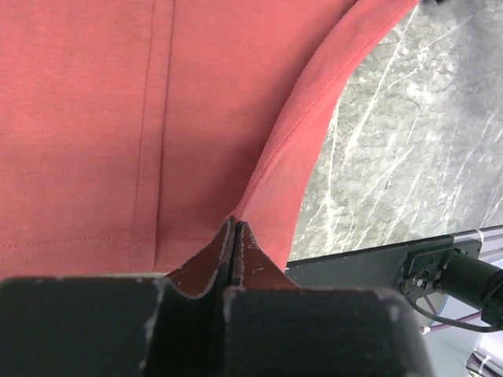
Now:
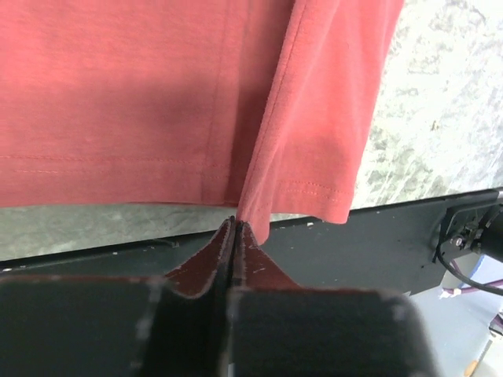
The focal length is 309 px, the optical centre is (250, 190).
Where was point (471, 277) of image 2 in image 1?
[440, 314]
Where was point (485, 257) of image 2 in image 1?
[449, 297]
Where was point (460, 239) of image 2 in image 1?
[420, 280]
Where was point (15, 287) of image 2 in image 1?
on the gripper
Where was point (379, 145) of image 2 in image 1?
[341, 203]
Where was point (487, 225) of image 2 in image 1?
[444, 267]
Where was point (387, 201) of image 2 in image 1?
[353, 248]
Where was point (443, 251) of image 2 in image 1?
[408, 291]
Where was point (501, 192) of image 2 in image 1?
[455, 238]
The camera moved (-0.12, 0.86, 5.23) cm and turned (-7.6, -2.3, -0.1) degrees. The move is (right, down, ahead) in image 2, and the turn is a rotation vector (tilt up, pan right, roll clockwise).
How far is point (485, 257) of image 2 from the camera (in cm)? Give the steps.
Match in image 1: (449, 297)
Lens distortion: small
With the camera's turn undone = (449, 297) rotated by (7.6, 2.3, 0.1) degrees = (459, 255)
Parallax in x = 459 - 485 = -26 px
Pixels from centre = 459 - 250 = 209 px
Depth = (focal length * move right - pixels from centre * move ahead) / parallax = (309 * (-0.12) - 209 * 5.23) / (-26) = (-37.08 - 1093.07) / (-26) = -1130.15 / (-26) = 43.5 cm
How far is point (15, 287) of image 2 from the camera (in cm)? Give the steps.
Match in image 1: it moves with the camera, so can't triangulate
Estimated depth ~ 3.3 cm
